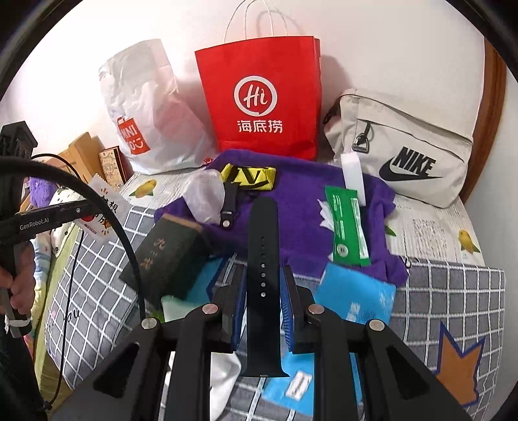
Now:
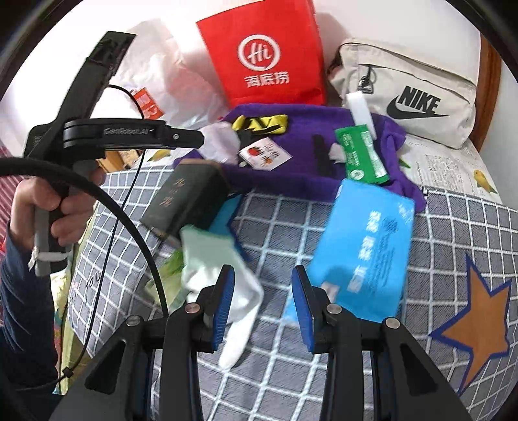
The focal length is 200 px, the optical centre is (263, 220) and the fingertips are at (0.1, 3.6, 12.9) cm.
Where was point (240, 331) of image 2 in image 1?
[219, 395]
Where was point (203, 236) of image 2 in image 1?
[183, 307]
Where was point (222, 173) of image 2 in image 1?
[204, 236]
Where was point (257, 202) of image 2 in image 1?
[238, 269]
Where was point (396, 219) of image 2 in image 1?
[375, 309]
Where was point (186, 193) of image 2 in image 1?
[167, 258]
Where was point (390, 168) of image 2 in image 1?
[376, 244]
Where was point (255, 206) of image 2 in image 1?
[236, 273]
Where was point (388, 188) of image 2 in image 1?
[371, 271]
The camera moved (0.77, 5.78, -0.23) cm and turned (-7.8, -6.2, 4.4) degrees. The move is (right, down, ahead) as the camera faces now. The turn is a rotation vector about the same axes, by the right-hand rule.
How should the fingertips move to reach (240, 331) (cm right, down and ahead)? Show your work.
Match in image 1: (219, 395)
Lens distortion: too large to triangulate
Estimated depth ≈ 18.2 cm
Right of the camera ≈ -2.3 cm
Down from the camera ≈ 11.4 cm
Offset = (right, down, depth) − fingertips = (-2.3, 11.4, 18.2) − (0.1, 3.6, 12.9) = (-2.4, 7.8, 5.3) cm
If I closed now, would that point be between the fingertips? no
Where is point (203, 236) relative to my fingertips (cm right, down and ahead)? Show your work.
Match in image 1: (183, 307)
Lens distortion: too large to triangulate
Estimated depth ≈ 21.9 cm
Right of the camera ≈ -6.8 cm
Down from the camera ≈ 1.8 cm
Offset = (right, down, depth) − fingertips = (-6.8, 1.8, 21.9) − (0.1, 3.6, 12.9) = (-6.9, -1.8, 9.0) cm
If I closed now, would that point be between the fingertips? no
